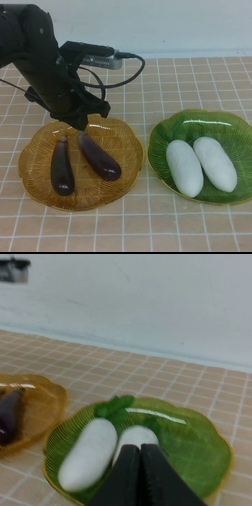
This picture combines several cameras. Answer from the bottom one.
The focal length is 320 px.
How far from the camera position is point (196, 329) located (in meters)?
0.76

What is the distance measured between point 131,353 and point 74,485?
0.49 meters

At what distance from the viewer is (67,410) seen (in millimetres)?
562

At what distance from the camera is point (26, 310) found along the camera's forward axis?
936 millimetres

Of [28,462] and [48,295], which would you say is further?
[48,295]

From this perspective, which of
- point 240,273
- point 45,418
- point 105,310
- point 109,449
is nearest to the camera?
point 109,449

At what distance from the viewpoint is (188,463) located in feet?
1.45

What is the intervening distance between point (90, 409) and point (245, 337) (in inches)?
16.41

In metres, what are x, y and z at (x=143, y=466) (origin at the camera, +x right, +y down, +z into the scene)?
(0.005, 0.026, 0.096)

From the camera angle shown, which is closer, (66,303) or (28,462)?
(28,462)

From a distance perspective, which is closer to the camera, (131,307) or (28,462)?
(28,462)

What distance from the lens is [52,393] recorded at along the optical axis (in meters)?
0.56

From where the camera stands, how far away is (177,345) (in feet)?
2.60

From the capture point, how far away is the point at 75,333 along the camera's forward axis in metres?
0.90

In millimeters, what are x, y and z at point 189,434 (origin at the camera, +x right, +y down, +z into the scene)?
(96, 82, 476)

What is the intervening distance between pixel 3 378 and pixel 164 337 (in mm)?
397

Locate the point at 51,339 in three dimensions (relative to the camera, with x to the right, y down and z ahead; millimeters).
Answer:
(-208, -114, 890)

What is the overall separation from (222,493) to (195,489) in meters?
0.03

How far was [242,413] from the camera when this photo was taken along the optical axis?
563mm

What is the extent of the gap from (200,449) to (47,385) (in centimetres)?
29.4

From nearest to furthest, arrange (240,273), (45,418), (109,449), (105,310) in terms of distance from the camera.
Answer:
(109,449), (45,418), (240,273), (105,310)

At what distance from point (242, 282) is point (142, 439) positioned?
0.44 m

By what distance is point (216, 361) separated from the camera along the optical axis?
30.25 inches
